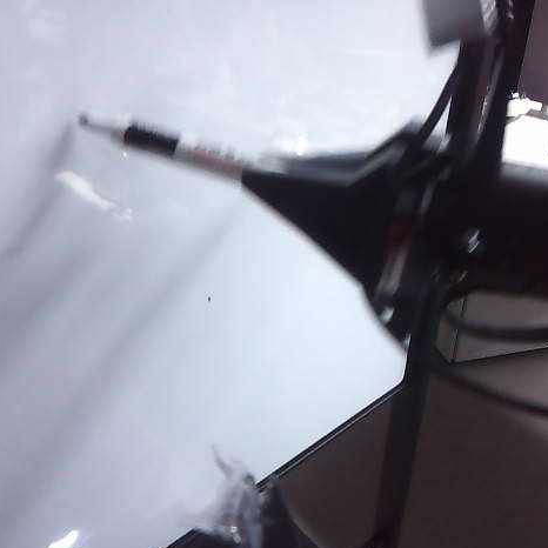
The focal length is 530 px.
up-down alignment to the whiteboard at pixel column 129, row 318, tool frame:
Down by 11.6 cm.
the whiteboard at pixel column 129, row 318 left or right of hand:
Left.
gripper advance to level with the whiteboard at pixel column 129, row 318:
23.8 cm.
